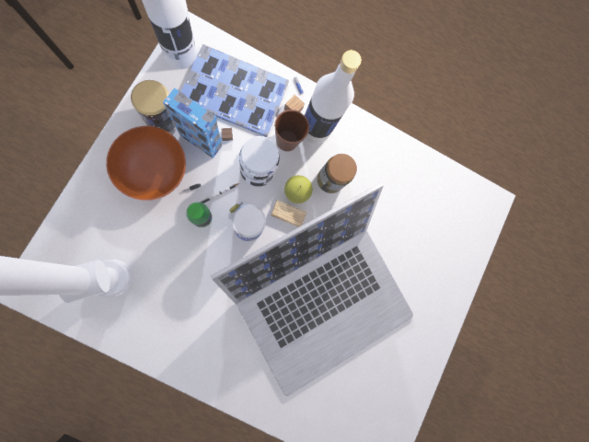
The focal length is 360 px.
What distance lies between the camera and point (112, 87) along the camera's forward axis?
1.626 m

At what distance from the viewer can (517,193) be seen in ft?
6.011

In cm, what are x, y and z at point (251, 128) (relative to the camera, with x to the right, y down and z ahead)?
(-9.9, -21.4, 84.1)

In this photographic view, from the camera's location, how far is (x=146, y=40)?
167.1 cm

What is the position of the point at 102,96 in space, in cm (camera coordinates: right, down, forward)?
(-85.4, -55.5, 161.6)

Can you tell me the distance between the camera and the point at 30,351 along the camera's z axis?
57.55 inches

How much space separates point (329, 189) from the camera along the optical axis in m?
0.815

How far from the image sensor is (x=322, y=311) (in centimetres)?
81.2

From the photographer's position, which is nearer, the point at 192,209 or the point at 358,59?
the point at 358,59

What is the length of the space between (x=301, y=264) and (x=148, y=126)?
0.438 meters

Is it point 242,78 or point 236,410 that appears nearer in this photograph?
point 236,410

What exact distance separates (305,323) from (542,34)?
84.48 inches

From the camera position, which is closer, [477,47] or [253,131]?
[253,131]

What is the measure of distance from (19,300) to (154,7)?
0.636m

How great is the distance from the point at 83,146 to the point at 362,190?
1.317m

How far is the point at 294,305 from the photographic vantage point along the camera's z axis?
805mm

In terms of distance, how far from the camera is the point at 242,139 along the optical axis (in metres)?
0.846
